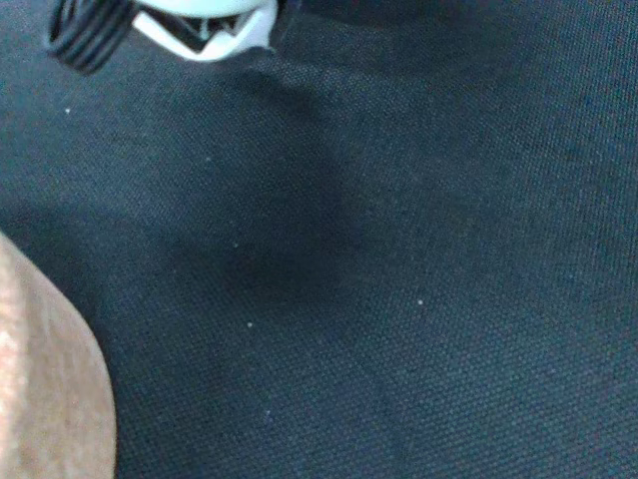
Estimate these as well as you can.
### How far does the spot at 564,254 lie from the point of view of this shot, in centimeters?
Its depth is about 10.4 cm.

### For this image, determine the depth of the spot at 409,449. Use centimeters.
Roughly 9.0 cm.

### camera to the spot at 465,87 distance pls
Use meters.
0.125 m, roughly.

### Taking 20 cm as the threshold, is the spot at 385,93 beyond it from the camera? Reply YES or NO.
NO

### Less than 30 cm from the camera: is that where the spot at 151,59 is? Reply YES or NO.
YES

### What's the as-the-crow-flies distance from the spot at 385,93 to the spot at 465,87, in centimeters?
About 1.6 cm.

